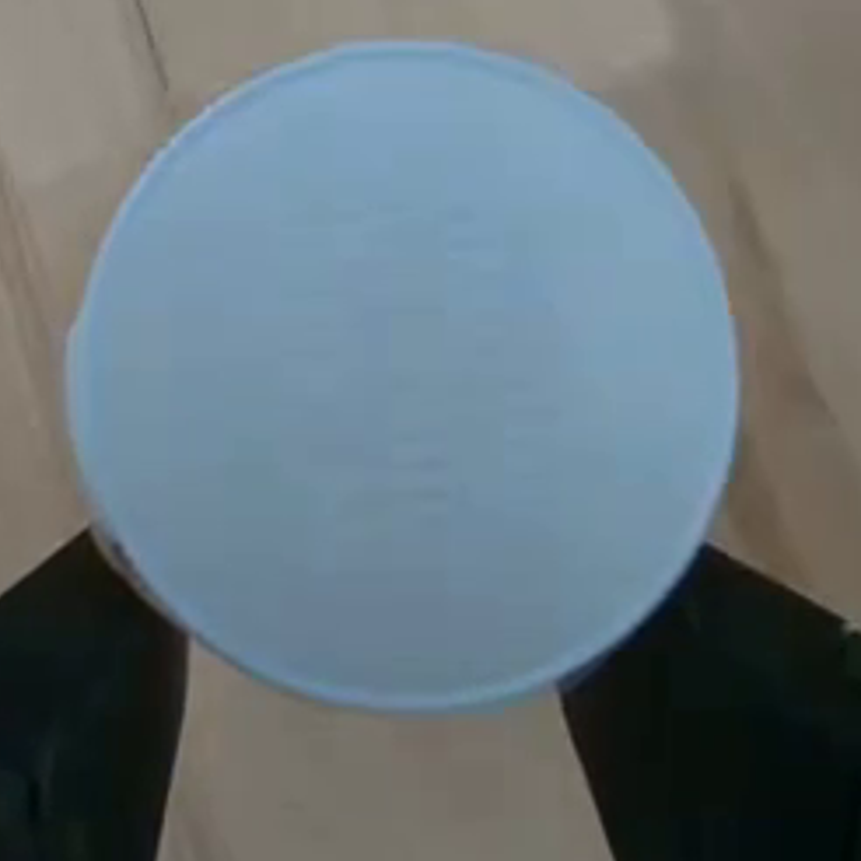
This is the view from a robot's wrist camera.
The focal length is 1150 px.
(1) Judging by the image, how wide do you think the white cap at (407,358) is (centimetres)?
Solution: 4.4 centimetres
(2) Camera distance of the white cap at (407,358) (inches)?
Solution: 2.9 inches
